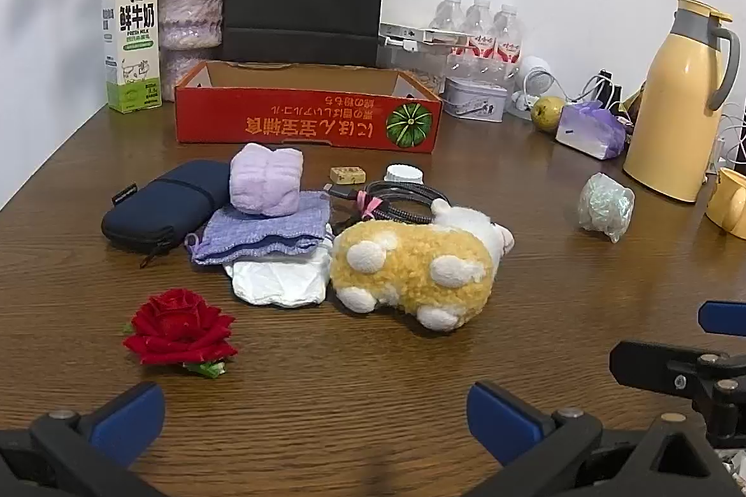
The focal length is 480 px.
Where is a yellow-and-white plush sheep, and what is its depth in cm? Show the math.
Location: (416, 267)
Opposite edges: (334, 240), (494, 278)
Span in pixels = sqrt((494 - 334)**2 + (278 - 240)**2) = 164 px
Real span ~ 10.0 cm
Distance = focal length * real span / span in pixels = 480 * 10.0 / 164 = 29.3 cm
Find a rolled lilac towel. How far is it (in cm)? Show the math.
Location: (266, 179)
Opposite edges: (229, 176), (300, 184)
Span in pixels = sqrt((300 - 229)**2 + (184 - 176)**2) = 71 px
Real span ~ 5.5 cm
Distance = focal length * real span / span in pixels = 480 * 5.5 / 71 = 37.2 cm
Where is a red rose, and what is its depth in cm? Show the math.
Location: (179, 331)
Opposite edges: (131, 321), (229, 339)
Span in pixels = sqrt((229 - 131)**2 + (339 - 321)**2) = 100 px
Real span ~ 5.2 cm
Distance = focal length * real span / span in pixels = 480 * 5.2 / 100 = 25.0 cm
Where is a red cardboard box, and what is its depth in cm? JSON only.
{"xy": [308, 120], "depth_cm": 54.7}
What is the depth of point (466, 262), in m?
0.256
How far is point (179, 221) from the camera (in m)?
0.341
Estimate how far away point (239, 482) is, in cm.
19.2
